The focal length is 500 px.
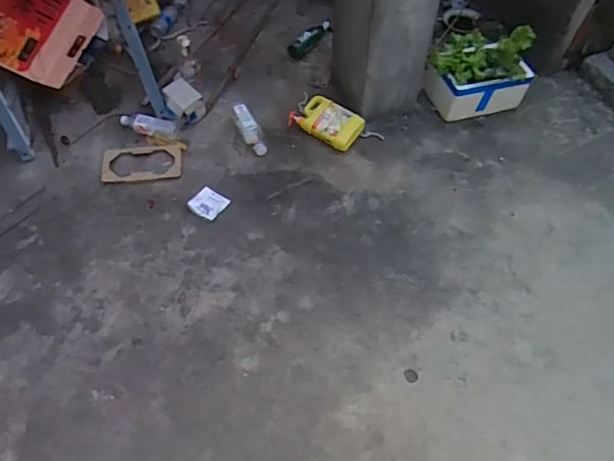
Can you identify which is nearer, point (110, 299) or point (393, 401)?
point (393, 401)

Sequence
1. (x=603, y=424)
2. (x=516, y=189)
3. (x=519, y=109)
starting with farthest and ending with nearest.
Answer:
(x=519, y=109) > (x=516, y=189) > (x=603, y=424)

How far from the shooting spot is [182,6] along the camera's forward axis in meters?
2.273

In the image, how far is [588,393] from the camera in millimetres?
1365

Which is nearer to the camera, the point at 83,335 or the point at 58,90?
the point at 83,335

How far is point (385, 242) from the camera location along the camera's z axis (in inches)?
62.44

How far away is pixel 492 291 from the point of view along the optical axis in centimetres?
151.4

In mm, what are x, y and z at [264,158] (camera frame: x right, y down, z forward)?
(-152, -253, 1775)

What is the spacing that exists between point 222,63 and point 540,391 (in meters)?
1.632

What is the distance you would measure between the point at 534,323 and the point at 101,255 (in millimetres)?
1331

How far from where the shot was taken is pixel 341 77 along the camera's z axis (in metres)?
1.863

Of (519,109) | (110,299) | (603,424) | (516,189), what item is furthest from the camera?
(519,109)

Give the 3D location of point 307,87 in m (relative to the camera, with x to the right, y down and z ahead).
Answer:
(0.001, -0.583, 2.043)

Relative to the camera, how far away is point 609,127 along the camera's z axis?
1.925 m

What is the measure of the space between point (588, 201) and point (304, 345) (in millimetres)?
1117

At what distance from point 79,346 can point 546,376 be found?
51.55 inches

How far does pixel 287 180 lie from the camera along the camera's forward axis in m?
1.746

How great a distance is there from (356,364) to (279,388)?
0.218 m

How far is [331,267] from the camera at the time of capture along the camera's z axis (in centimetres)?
154.6

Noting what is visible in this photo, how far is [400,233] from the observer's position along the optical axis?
1.608 metres

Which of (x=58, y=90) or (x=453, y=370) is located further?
(x=58, y=90)

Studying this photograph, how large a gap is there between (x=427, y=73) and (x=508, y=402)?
3.857ft

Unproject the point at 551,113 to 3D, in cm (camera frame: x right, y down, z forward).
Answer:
(95.6, -45.6, 195.6)
